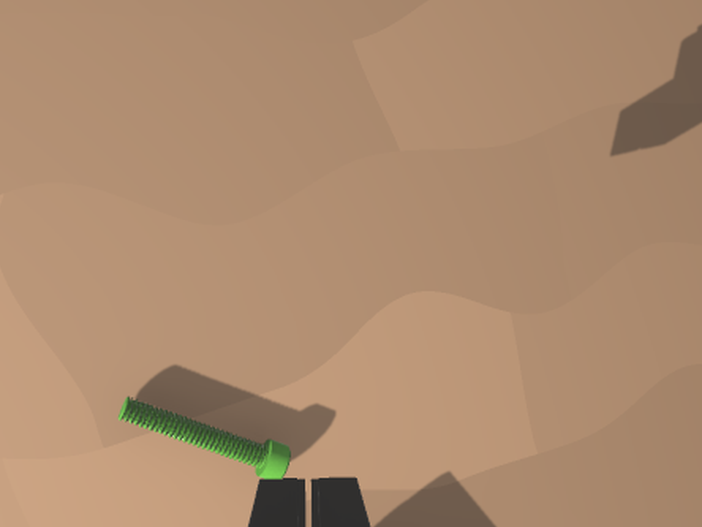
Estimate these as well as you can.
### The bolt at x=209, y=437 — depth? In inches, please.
6.1 inches.

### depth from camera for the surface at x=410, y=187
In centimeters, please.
19.0 centimeters.

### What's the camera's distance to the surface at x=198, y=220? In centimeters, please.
16.6 centimeters.

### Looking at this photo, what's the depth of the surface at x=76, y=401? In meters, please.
0.151 meters.

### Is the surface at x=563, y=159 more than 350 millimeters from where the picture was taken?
No.

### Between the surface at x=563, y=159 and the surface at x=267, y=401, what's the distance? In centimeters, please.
12.0 centimeters.

